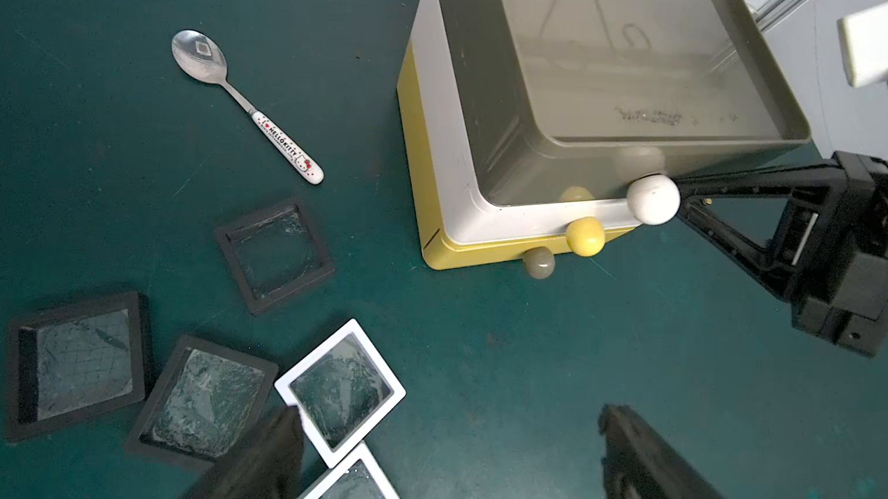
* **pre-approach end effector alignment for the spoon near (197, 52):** 22 centimetres to the left; 5 centimetres up
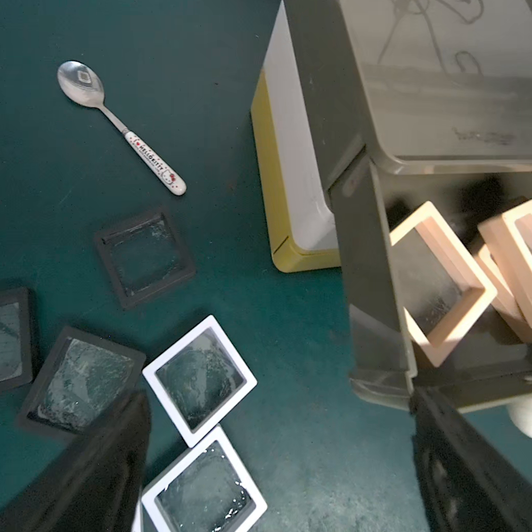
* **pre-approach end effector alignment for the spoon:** 20 centimetres to the left; 4 centimetres up
